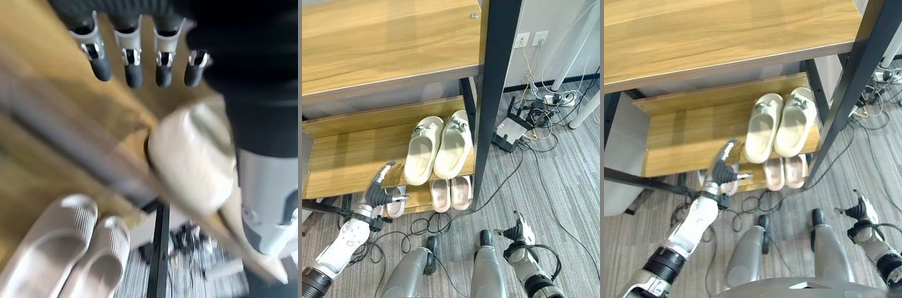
camera depth of the surface at (1, 13): 19.7 cm
extra camera distance the surface at (66, 183) compared to the surface at (194, 171): 23.7 cm
the surface at (176, 26) vs the surface at (194, 158) nearer: the surface at (176, 26)
the surface at (268, 250) depth from viewpoint: 13.8 cm
direct distance the surface at (176, 26)–the surface at (194, 158): 11.1 cm
the surface at (100, 43) depth (from camera): 12.3 cm
3D dist the surface at (100, 43) to the surface at (268, 250): 18.4 cm
